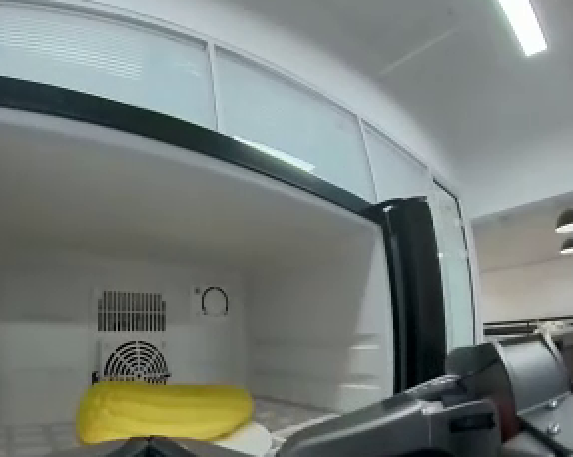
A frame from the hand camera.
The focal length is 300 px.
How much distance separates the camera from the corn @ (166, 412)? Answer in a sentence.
That's 0.158 metres.
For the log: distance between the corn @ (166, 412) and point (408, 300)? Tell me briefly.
Around 0.246 metres.
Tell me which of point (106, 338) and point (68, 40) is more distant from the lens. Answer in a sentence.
Point (68, 40), it's more distant.
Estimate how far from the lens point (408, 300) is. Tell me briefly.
Looks like 0.308 metres.
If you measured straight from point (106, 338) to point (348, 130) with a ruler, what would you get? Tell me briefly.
Best guess: 1.821 metres.
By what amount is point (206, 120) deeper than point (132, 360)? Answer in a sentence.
My estimate is 0.827 metres.
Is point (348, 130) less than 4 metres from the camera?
yes
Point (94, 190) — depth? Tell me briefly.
0.160 metres, roughly.
